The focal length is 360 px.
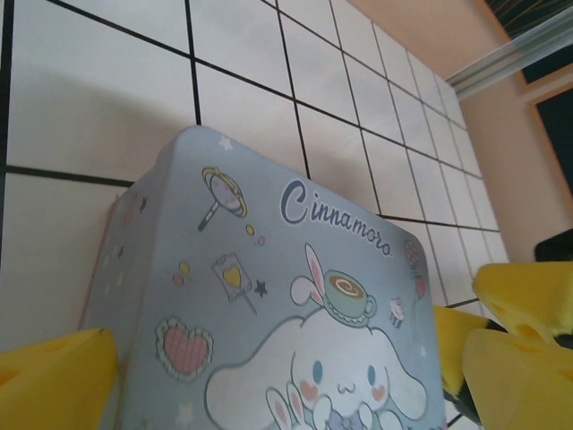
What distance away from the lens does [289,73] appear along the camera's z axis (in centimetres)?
31.8

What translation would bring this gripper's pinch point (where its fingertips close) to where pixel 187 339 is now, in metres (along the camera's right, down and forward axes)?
(-0.030, 0.002, 0.010)

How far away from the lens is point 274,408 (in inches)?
4.60

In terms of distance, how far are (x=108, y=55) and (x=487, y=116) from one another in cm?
72.2

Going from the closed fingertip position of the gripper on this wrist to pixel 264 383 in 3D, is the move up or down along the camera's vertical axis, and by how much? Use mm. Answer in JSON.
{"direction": "down", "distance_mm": 21}

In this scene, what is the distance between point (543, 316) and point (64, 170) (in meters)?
0.214

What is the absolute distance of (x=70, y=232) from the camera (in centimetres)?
15.9

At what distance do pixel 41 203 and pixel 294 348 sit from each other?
12.6 cm

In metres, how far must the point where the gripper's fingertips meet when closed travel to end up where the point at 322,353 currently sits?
0.052

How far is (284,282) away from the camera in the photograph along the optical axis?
136 mm

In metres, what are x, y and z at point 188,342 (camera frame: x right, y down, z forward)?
(-0.028, 0.037, 0.104)

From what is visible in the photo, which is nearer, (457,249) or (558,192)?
(457,249)

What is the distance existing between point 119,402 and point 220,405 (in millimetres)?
29

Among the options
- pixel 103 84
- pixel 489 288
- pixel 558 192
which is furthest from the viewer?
pixel 558 192

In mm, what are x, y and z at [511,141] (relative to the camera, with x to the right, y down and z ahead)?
(432, -143, 668)

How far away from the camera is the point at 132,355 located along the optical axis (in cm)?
9.3

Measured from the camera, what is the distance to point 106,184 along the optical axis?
17.7cm

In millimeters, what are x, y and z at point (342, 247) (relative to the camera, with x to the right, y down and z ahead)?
(27, 15, 168)

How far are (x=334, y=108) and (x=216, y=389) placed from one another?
304 mm

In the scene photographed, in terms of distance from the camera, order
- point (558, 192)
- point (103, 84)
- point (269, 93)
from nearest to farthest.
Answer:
1. point (103, 84)
2. point (269, 93)
3. point (558, 192)

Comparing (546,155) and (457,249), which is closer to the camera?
(457,249)

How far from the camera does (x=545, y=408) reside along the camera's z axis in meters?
0.066

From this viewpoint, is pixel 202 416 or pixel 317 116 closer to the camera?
pixel 202 416

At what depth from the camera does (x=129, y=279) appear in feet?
0.380

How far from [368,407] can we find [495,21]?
0.688m

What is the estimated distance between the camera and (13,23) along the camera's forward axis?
0.170m

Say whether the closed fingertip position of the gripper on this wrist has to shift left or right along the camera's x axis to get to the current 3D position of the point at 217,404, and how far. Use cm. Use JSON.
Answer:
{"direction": "left", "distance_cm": 2.1}
